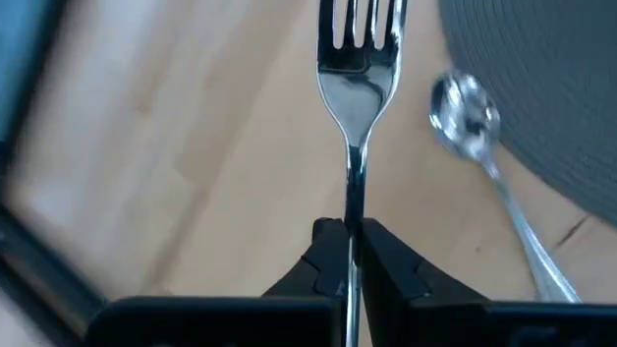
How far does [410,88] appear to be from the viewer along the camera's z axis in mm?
219

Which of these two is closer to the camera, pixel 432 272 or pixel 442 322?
pixel 442 322

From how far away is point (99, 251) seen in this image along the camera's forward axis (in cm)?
31.2

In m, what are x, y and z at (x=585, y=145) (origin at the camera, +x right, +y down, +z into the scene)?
(0.166, -0.017, 0.187)

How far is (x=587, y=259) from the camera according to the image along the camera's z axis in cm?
18.9

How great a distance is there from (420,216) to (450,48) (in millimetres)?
115

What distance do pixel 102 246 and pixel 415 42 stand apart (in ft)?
1.090

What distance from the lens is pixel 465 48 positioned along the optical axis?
20.7 centimetres

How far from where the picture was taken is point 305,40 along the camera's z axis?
0.794 ft

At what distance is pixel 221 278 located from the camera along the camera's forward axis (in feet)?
0.883

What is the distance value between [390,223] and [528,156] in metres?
0.096

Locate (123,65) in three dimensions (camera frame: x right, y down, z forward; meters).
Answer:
(-0.174, -0.101, 0.298)

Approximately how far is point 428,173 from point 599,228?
4.03 inches

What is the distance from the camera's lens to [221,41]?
264mm

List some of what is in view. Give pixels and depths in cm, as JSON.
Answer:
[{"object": "spoon", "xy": [477, 144], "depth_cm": 20.6}, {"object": "fork", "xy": [357, 85], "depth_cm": 9.4}]

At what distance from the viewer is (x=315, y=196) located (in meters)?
0.241

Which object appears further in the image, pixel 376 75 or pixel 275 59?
pixel 275 59

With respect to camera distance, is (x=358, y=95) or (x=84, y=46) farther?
(x=84, y=46)
